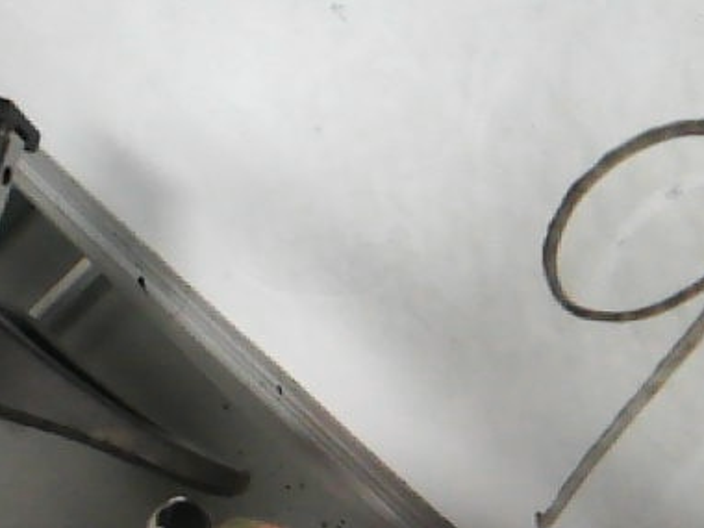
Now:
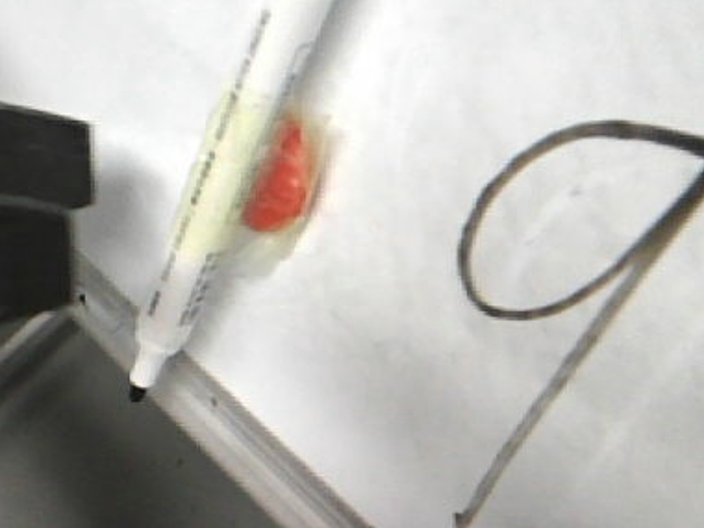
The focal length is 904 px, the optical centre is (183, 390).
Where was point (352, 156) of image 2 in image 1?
[428, 147]
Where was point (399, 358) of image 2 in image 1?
[477, 355]
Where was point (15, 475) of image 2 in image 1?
hidden
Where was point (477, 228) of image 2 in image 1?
[563, 226]
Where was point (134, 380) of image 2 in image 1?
moved
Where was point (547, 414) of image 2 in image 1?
[638, 418]
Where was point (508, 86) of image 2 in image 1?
[601, 78]
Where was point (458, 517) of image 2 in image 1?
[540, 517]
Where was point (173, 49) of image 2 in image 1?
[233, 30]
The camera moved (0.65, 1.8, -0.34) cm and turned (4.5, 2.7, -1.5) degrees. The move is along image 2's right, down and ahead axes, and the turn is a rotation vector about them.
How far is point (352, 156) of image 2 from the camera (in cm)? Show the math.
Match in image 1: (428, 147)
Lens distortion: small
Corrected for the turn = (428, 147) rotated by (-4.5, -2.7, 1.5) degrees = (384, 230)
Shift in y = 230 - 156 = 74 px
Pixels from centre = 230 - 390 = -160 px
Depth = (focal length × move down - pixels from centre × move ahead) / shift = (904 × 1.8 - (-160) × (-0.34)) / 74 = (1627.2 - 54.4) / 74 = 1572.8 / 74 = 21.3 cm
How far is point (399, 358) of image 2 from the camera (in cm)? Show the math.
Match in image 1: (477, 355)
Lens distortion: small
Corrected for the turn = (477, 355) rotated by (-4.5, -2.7, 1.5) degrees = (431, 433)
Shift in y = 433 - 358 = 75 px
Pixels from centre = 433 - 390 = 43 px
Depth = (focal length × move down - pixels from centre × move ahead) / shift = (904 × 1.8 - 43 × (-0.34)) / 75 = (1627.2 - (-14.62)) / 75 = 1641.82 / 75 = 21.9 cm
